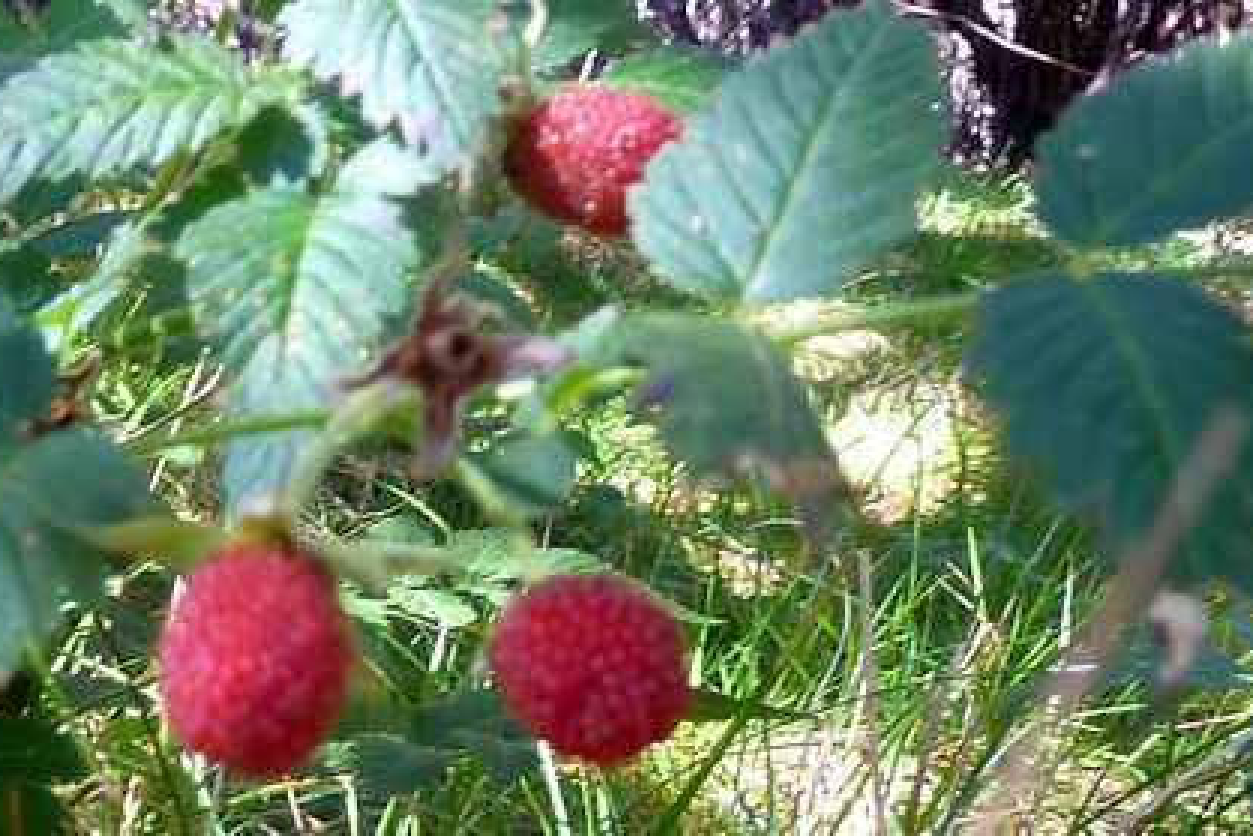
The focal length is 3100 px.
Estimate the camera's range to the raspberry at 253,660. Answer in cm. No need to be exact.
Approx. 28 cm.

